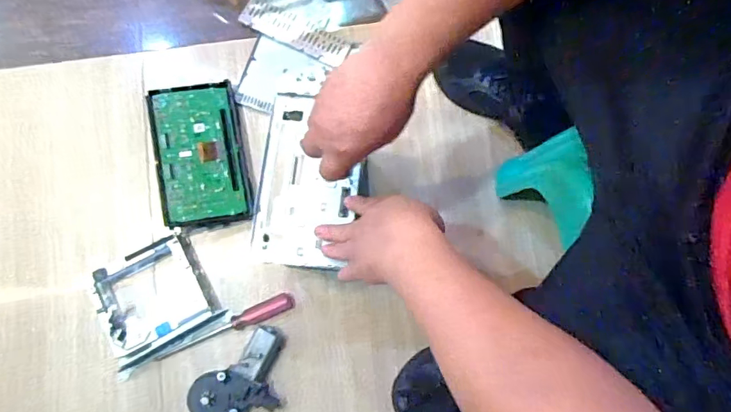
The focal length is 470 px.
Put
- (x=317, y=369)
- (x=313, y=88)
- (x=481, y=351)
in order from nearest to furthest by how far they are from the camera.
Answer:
1. (x=481, y=351)
2. (x=317, y=369)
3. (x=313, y=88)

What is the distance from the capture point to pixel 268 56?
2.445 ft

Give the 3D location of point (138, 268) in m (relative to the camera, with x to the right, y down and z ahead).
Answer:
(-0.327, 0.090, 0.683)

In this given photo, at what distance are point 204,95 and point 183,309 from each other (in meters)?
0.31

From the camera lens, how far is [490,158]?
2.359ft

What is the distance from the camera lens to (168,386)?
0.68 metres

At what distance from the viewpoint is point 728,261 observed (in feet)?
0.99

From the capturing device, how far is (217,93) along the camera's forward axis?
71.3cm

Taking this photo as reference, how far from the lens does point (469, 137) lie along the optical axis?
0.72 metres

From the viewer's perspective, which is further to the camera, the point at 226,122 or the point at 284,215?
the point at 226,122

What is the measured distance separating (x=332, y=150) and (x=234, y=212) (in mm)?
330

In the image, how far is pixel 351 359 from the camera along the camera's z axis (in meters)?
0.66

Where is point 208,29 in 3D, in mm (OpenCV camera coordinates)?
(-248, -279, 746)

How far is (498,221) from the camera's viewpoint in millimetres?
694

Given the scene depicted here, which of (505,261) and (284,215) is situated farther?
(505,261)

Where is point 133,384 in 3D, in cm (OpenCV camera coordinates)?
(-33.3, 25.6, 67.9)

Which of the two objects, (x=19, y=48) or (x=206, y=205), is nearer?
(x=206, y=205)

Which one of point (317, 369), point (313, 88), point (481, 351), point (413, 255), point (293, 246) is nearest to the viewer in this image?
point (481, 351)

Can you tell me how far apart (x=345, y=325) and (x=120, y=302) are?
323 mm

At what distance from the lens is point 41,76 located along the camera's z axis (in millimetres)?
737

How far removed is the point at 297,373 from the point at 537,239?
0.39 m

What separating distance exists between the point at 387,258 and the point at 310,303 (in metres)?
0.35

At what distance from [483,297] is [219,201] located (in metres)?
0.47
